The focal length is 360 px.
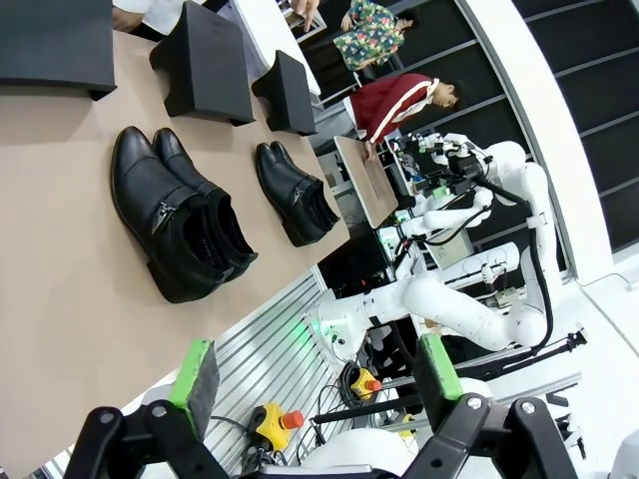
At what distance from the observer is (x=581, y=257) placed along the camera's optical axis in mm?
3853

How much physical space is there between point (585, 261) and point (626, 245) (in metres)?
0.743

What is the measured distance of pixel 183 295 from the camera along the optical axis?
46.3 cm

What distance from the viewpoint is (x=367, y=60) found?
9.336 feet

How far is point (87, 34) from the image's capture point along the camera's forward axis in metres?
0.360

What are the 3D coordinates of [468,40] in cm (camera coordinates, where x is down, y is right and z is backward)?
(-263.8, 192.7, -387.5)

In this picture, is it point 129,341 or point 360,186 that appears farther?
point 360,186

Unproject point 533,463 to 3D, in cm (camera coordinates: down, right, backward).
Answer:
(5.9, 5.8, -7.2)

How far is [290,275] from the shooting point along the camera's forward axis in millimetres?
805

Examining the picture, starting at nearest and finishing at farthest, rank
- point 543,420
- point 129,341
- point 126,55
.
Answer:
point 543,420, point 129,341, point 126,55

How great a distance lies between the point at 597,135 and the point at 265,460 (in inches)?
194.27

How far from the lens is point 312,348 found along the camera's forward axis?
104.0cm

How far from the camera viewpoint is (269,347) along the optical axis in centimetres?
86.9

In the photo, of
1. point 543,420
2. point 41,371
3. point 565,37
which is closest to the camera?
point 543,420

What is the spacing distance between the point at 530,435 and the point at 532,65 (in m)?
4.831

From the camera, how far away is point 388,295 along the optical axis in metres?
1.048

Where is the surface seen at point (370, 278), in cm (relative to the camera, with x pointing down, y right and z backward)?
(22.5, 34.3, -238.2)

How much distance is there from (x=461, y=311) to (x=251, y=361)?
1.855ft

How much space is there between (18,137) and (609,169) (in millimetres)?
5254

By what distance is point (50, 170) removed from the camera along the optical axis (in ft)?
1.167

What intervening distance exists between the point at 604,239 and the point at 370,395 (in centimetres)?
442.3

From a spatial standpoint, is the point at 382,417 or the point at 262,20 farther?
the point at 262,20

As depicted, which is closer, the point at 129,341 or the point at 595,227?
the point at 129,341
